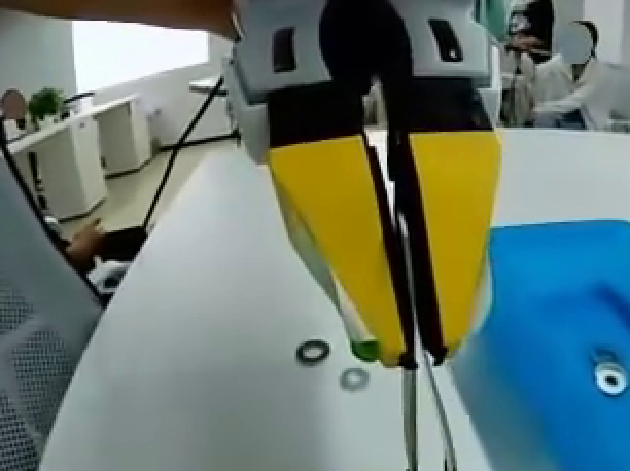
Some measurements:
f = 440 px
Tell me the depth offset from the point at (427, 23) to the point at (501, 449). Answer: 37 millimetres.
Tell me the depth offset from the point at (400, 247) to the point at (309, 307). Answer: 195 millimetres.
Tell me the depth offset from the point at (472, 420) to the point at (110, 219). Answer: 2708 millimetres.
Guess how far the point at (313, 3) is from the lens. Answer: 131 millimetres.
